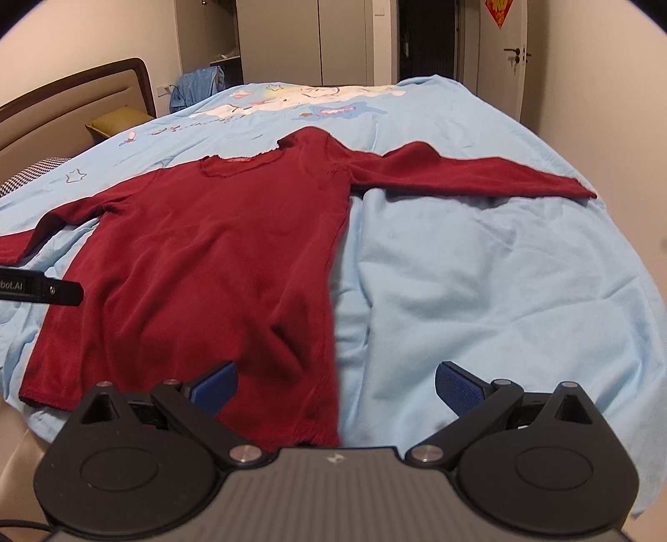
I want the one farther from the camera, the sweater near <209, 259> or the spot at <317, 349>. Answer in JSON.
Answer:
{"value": "sweater near <209, 259>"}
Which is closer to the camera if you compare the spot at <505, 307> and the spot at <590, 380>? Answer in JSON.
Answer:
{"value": "spot at <590, 380>"}
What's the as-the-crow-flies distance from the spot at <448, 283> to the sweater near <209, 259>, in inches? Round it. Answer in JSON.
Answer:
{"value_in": 9}
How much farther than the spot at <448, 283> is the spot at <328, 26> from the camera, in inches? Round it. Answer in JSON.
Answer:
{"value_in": 70}
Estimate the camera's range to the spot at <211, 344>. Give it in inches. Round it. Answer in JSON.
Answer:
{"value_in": 8}
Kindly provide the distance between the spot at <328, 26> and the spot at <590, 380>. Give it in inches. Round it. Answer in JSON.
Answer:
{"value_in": 122}
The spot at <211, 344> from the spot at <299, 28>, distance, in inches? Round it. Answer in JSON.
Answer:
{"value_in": 121}
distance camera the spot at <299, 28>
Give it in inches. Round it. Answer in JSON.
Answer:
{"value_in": 81}
